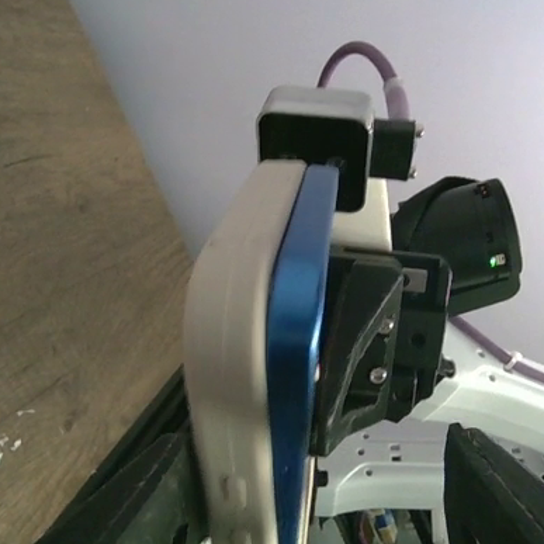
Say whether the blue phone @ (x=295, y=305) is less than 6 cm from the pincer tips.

Yes.

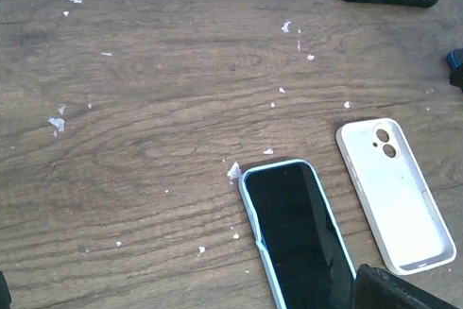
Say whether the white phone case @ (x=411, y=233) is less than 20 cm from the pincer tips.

No.

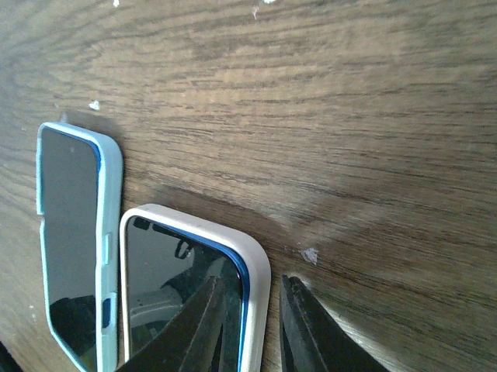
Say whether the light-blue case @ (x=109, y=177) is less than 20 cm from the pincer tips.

Yes.

